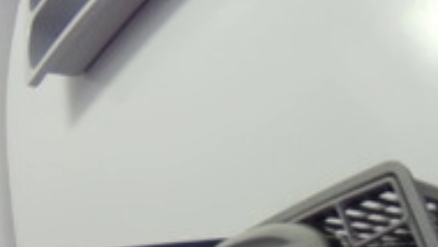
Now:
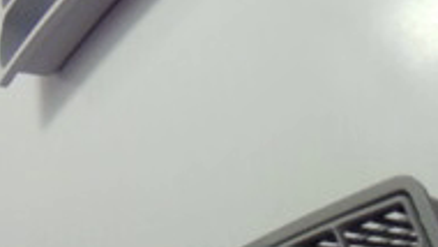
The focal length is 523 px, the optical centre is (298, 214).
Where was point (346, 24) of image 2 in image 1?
[356, 28]
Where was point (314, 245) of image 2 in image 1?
[320, 221]
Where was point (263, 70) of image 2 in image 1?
[280, 71]
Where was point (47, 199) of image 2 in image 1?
[75, 192]
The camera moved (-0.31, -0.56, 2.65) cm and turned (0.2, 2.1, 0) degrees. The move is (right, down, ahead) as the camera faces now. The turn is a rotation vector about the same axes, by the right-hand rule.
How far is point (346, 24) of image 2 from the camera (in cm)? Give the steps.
Match in image 1: (356, 28)
Lens distortion: too large to triangulate
Estimated depth ~ 27.1 cm
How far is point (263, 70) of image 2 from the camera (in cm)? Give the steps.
Match in image 1: (280, 71)
Lens distortion: small
Corrected for the turn = (280, 71) rotated by (-0.2, -2.1, 0) degrees = (261, 73)
Disparity in y = 73 - 70 = 3 px, too small to triangulate
Estimated depth ~ 30.4 cm
